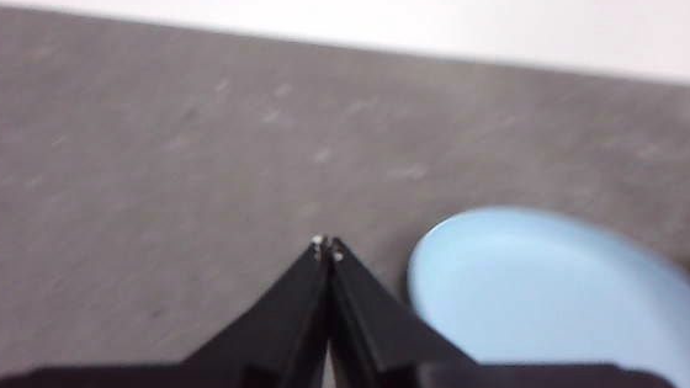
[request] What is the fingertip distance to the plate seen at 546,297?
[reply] 0.275 metres
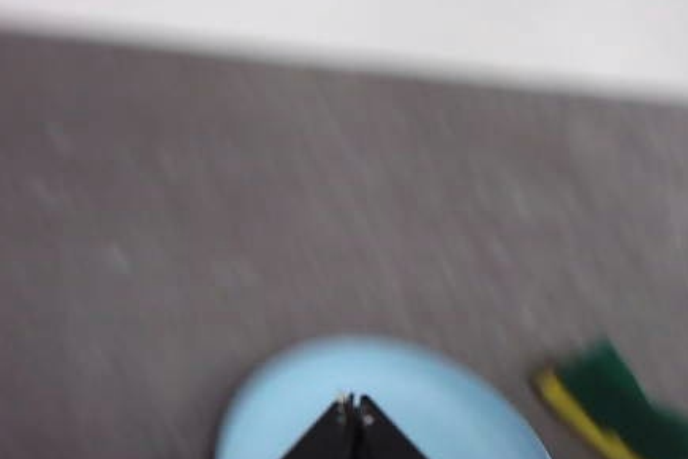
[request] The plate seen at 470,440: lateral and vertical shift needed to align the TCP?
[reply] 0.072 metres right, 0.180 metres down
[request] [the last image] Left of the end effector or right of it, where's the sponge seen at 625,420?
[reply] Right
